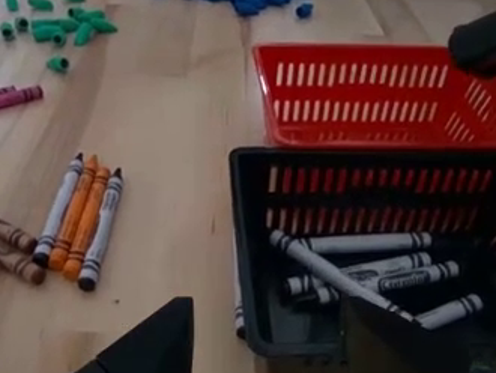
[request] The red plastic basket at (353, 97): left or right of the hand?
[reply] Right.
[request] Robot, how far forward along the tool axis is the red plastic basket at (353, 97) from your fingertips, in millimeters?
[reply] About 248 millimetres.
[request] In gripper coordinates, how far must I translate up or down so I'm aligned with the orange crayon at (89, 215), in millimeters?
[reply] 24 millimetres down.
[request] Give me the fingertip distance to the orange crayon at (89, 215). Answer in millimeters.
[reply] About 180 millimetres.
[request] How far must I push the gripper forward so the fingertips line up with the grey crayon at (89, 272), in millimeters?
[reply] About 118 millimetres.
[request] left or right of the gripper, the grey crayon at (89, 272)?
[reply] Left.
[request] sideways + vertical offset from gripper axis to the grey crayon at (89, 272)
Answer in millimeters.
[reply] 79 millimetres left, 41 millimetres down.
